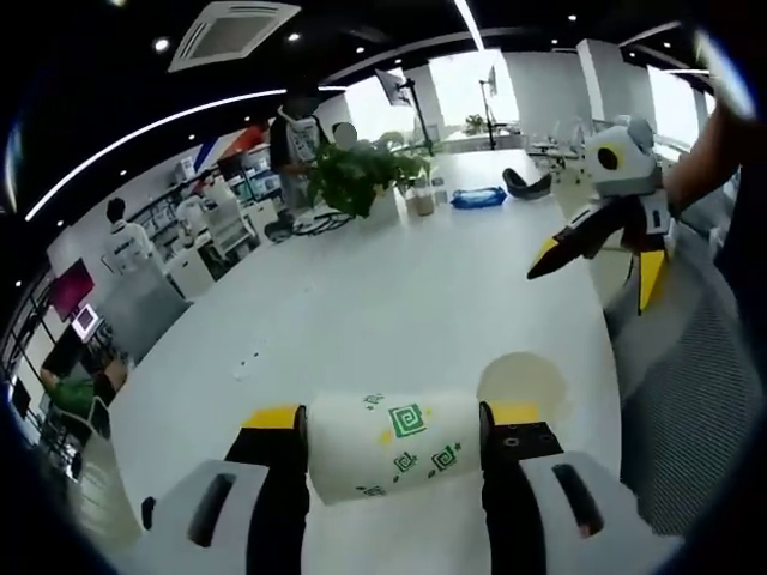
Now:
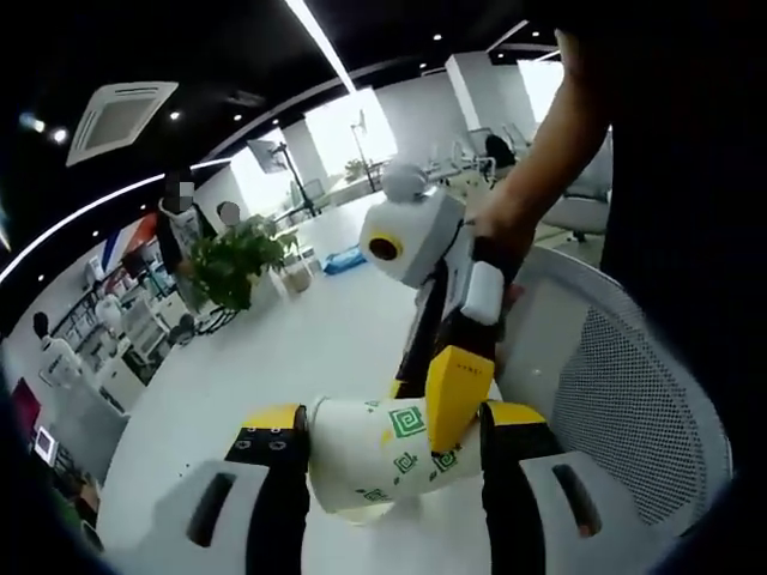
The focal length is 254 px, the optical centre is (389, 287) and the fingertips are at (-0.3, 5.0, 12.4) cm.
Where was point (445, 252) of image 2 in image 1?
[648, 193]
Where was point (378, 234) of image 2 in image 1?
[607, 145]
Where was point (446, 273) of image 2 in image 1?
[640, 209]
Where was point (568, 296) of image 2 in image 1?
[688, 280]
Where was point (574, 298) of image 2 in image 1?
[692, 284]
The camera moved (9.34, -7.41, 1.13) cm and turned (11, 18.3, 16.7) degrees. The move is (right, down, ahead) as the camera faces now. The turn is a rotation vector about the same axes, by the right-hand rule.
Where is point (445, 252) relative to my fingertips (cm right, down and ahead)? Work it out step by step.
Match in image 1: (648, 193)
Lens distortion: too large to triangulate
Depth: about 17.5 cm
Right of the camera = (x - centre x) * depth / focal length = (445 - 389) * 17.5 / 254 = 3.9 cm
Down from the camera = (y - centre y) * depth / focal length = (252 - 287) * 17.5 / 254 = -2.4 cm
Offset = (right, down, depth) - fingertips = (3.9, -2.4, 17.5) - (-0.3, 5.0, 12.4) = (4.2, -7.4, 5.1) cm
Between the fingers? no
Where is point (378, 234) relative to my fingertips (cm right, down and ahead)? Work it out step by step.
Match in image 1: (607, 145)
Lens distortion: too large to triangulate
Depth: about 18.3 cm
Right of the camera = (x - centre x) * depth / focal length = (378 - 389) * 18.3 / 254 = -0.8 cm
Down from the camera = (y - centre y) * depth / focal length = (234 - 287) * 18.3 / 254 = -3.8 cm
Offset = (right, down, depth) - fingertips = (-0.8, -3.8, 18.3) - (-0.3, 5.0, 12.4) = (-0.5, -8.8, 5.9) cm
Between the fingers? no
